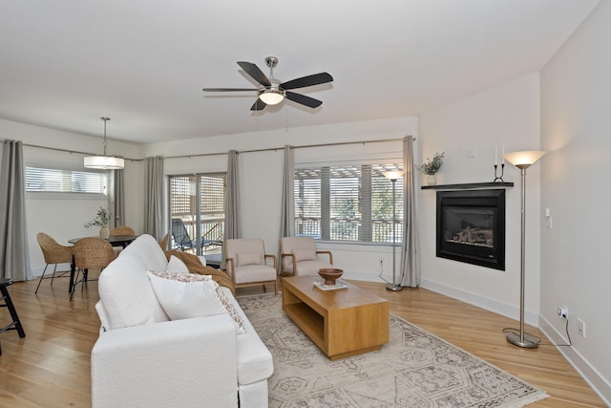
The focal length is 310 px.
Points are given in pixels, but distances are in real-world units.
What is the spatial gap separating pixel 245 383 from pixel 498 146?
3836 millimetres

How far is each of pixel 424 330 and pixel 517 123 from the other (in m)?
2.62

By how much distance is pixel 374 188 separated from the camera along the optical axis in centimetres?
543

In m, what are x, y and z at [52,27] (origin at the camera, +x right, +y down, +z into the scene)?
(-2.07, -1.45, 2.53)

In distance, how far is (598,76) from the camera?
2.34m

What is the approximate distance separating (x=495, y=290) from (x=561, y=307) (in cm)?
98

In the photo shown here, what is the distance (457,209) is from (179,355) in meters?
4.04

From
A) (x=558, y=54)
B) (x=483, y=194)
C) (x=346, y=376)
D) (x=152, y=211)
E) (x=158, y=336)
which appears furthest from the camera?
(x=152, y=211)

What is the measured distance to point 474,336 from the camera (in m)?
3.14

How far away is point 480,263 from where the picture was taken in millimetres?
4031

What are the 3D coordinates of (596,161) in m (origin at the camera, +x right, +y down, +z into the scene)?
(2.21, -0.32, 2.35)

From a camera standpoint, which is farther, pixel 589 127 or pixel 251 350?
pixel 589 127

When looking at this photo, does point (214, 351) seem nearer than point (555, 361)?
Yes

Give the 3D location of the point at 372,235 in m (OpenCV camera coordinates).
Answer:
(1.19, 0.56, 5.47)

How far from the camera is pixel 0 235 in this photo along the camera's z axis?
16.8ft

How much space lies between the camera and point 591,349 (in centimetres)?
238

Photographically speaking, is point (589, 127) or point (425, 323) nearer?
point (589, 127)

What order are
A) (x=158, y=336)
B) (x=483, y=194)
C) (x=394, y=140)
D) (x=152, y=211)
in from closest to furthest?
(x=158, y=336), (x=483, y=194), (x=394, y=140), (x=152, y=211)

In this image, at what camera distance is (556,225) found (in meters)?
3.03

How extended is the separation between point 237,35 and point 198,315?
2257mm

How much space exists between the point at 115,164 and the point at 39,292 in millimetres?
2219

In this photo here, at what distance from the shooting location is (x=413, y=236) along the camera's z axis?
4.90 meters

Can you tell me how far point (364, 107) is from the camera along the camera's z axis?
15.3ft
